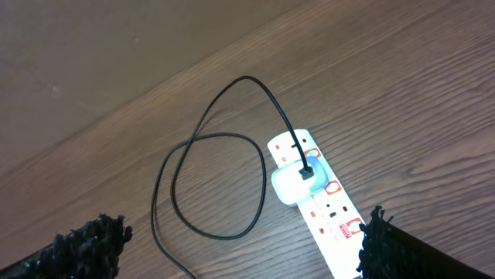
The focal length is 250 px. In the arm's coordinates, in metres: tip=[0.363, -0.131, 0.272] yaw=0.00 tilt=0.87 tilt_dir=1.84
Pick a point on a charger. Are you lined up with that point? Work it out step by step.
Charger: at (290, 184)
Spot straight below the gripper: (307, 241)
Offset right in the picture: about -0.012 m
Offset up in the picture: about 0.067 m
Picture right, in the arm's axes = (cos(yaw), sin(yaw)) = (cos(0.00), sin(0.00)) = (1.000, 0.000)
Picture up, in the arm's axes = (-sin(yaw), cos(yaw)) = (0.000, 1.000)
Move = offset right * picture right + offset up * picture up = -0.012 * (1.000, 0.000) + 0.067 * (0.000, 1.000) = (-0.012, 0.067) m
New position = tip + move = (0.363, -0.131) + (-0.012, 0.067) = (0.351, -0.064) m
Length of the move = sqrt((-0.012)^2 + 0.067^2) = 0.068 m
Lined up (within 0.02 m)? 0.068 >= 0.02, so no
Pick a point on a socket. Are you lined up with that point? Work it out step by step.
Socket: at (329, 209)
Spot straight below the gripper: (307, 241)
Offset right in the picture: about 0.032 m
Offset up in the picture: about 0.038 m
Picture right, in the arm's axes = (cos(yaw), sin(yaw)) = (cos(0.00), sin(0.00)) = (1.000, 0.000)
Picture up, in the arm's axes = (-sin(yaw), cos(yaw)) = (0.000, 1.000)
Move = offset right * picture right + offset up * picture up = 0.032 * (1.000, 0.000) + 0.038 * (0.000, 1.000) = (0.032, 0.038) m
New position = tip + move = (0.363, -0.131) + (0.032, 0.038) = (0.395, -0.093) m
Length of the move = sqrt(0.032^2 + 0.038^2) = 0.050 m
Lined up (within 0.02 m)? 0.050 >= 0.02, so no
